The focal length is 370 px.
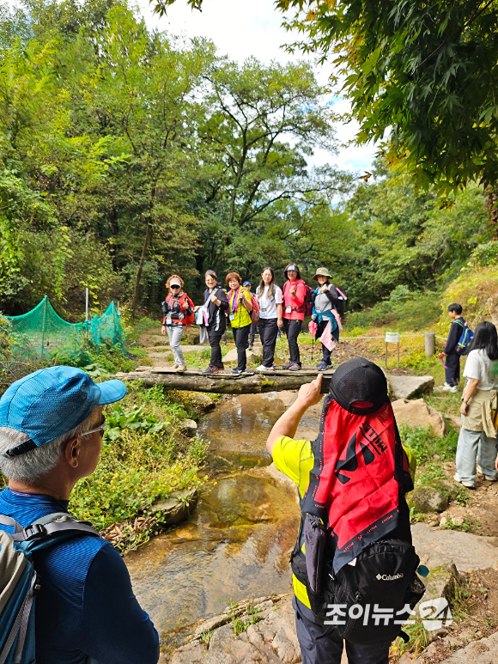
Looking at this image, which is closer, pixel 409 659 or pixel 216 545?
pixel 409 659

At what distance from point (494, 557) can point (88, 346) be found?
325 inches

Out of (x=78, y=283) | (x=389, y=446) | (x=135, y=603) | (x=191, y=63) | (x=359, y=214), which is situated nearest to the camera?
(x=135, y=603)

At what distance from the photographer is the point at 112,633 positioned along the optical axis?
1022 millimetres

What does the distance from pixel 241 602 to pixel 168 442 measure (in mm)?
2891

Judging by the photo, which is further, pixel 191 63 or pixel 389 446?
pixel 191 63

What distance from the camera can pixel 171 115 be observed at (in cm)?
1619

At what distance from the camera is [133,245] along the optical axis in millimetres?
18500

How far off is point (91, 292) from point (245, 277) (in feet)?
39.0

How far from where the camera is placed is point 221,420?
8273 mm

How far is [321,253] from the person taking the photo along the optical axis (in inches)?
910

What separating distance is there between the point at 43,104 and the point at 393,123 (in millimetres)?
7882

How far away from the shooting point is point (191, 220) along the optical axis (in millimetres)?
17641

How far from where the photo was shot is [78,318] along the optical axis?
1226 cm

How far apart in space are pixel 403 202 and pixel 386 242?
11.5 feet

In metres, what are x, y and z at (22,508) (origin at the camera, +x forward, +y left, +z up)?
(1.09, 0.66, -0.51)

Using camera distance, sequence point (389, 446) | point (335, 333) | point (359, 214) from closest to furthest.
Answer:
point (389, 446) → point (335, 333) → point (359, 214)

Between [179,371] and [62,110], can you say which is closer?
[179,371]

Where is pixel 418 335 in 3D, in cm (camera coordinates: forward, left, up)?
(1364, -622, -13)

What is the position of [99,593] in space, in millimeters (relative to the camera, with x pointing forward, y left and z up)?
(996, 402, -702)

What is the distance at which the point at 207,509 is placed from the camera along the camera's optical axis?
4.87 meters

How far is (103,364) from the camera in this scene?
28.5 feet

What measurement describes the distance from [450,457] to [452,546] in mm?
2345
